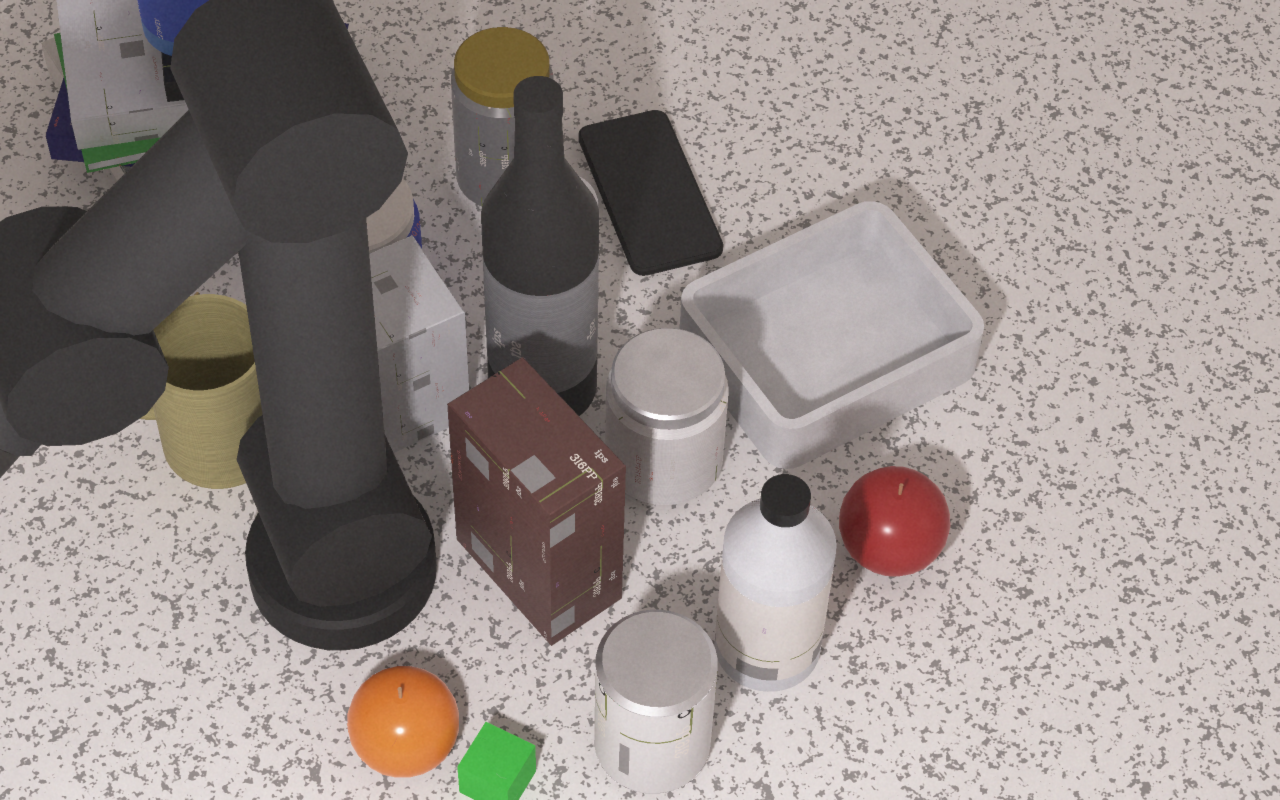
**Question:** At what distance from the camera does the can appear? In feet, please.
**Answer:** ~5.1 feet

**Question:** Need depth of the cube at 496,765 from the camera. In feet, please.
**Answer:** ~5.2 feet

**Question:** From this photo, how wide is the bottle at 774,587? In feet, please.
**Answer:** ~0.2 feet

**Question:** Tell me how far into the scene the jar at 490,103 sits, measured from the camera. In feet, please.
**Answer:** ~5.9 feet

